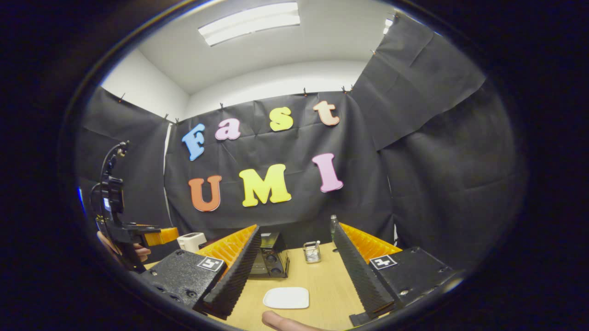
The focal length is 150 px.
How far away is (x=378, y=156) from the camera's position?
3.193 feet

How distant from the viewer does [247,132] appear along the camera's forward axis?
4.024 feet

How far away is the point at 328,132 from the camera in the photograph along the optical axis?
1.142 m

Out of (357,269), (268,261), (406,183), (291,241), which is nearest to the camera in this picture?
(357,269)

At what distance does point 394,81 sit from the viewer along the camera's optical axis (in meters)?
0.670

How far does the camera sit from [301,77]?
7.030ft

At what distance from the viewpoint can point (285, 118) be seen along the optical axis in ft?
4.133

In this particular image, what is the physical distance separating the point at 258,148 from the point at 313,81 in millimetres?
1839

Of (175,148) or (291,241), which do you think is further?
(175,148)

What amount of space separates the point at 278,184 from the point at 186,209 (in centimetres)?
83.4

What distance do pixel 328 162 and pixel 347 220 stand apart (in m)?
0.489

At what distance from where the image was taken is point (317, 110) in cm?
122.8

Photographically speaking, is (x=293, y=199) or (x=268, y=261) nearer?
(x=268, y=261)

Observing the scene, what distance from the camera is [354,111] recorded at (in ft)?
3.677

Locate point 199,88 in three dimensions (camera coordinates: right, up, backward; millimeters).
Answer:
(-2140, 2023, -2349)

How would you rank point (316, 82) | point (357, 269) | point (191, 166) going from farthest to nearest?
point (316, 82), point (191, 166), point (357, 269)

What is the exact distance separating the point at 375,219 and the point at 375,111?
35.20 inches

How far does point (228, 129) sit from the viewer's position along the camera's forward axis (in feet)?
4.077

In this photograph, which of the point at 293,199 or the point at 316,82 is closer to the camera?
the point at 293,199

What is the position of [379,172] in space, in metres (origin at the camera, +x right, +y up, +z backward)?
(0.603, -0.034, -0.939)

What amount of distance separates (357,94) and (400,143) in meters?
0.685

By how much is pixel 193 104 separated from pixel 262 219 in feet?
9.574

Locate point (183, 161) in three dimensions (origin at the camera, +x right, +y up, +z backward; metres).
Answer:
(-1.069, 0.080, -1.133)
